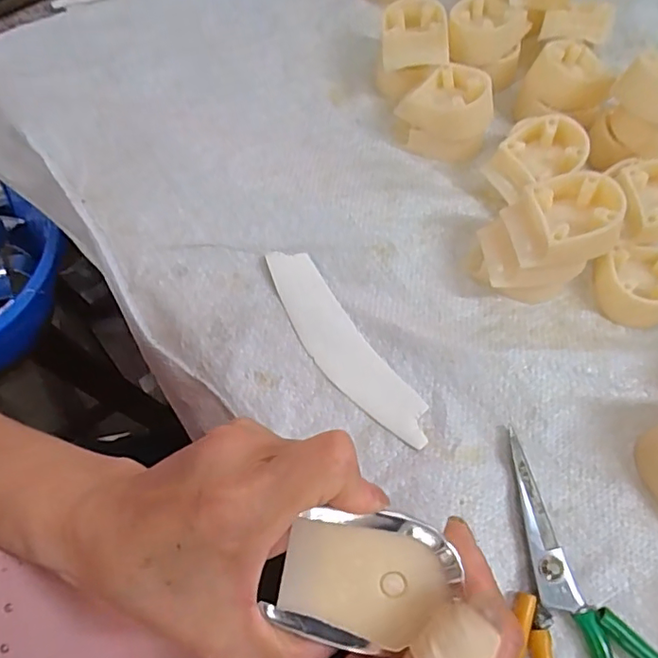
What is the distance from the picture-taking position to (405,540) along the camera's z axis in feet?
0.630

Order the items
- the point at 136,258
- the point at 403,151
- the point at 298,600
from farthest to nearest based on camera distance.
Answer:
1. the point at 403,151
2. the point at 136,258
3. the point at 298,600

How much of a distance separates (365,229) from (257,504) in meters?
0.238

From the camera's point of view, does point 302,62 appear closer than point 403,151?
No

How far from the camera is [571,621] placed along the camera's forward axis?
26.7 cm

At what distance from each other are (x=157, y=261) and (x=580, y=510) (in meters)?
0.298

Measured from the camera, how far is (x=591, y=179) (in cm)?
32.1

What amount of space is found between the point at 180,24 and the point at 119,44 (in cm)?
5.3

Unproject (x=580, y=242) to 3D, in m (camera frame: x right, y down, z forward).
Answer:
(0.139, -0.047, 0.306)

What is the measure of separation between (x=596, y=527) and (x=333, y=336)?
7.20 inches

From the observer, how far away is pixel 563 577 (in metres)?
0.270

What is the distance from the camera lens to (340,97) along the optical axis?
43.7cm

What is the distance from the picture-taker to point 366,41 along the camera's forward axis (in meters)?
0.456

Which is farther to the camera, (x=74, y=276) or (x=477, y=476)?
(x=74, y=276)

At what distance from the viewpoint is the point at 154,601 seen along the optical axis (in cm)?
18.2

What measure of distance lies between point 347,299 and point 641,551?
0.718ft

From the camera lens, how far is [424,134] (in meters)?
0.399

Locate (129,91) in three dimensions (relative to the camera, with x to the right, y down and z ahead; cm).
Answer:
(-14.5, -17.1, 42.1)

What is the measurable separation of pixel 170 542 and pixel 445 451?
0.175 metres

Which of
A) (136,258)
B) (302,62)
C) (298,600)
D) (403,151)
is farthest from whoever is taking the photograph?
(302,62)

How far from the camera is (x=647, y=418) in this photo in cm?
31.8

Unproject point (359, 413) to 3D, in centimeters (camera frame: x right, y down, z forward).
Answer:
(1.8, 5.0, 32.0)

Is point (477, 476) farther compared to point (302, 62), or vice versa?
point (302, 62)
